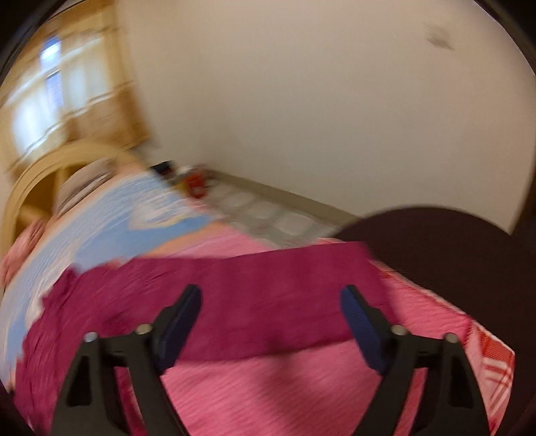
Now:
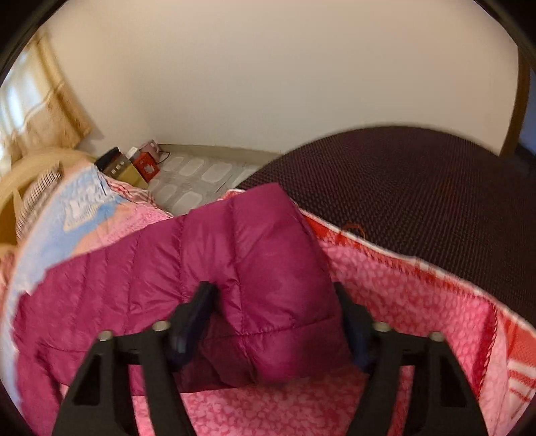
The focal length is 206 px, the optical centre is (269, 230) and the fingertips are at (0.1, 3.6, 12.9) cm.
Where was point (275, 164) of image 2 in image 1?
[360, 224]
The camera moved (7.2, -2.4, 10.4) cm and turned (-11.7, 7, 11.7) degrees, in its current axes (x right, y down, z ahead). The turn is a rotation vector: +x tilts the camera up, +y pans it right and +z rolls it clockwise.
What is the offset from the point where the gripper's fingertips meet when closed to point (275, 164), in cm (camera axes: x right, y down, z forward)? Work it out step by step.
Same point in image 1: (360, 224)
Lens distortion: too large to triangulate
Depth by eye ≈ 18.7 cm
Right of the camera ≈ 0.5 cm
Down from the camera ≈ -6.2 cm
From the fingertips = (right, down, depth) − fingertips = (0.5, -6.2, 18.7) − (0.1, 3.6, 12.9) = (0.4, -9.8, 5.8) cm
If I closed now, would that point be between the fingertips? no
